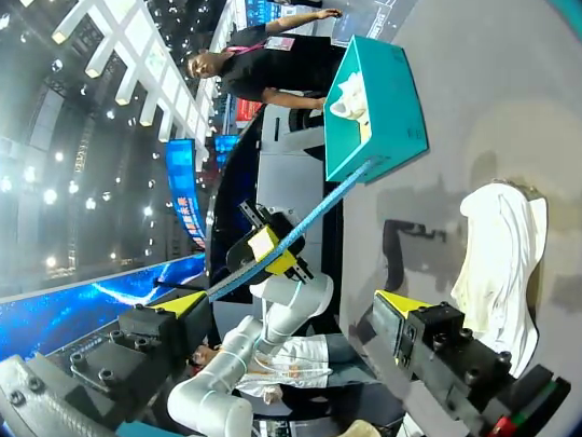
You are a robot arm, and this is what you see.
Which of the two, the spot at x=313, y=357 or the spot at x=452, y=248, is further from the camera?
the spot at x=313, y=357
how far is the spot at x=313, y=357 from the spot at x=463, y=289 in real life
1.29 m
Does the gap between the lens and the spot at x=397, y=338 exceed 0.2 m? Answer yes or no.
no
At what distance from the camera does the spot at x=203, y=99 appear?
6.08 m
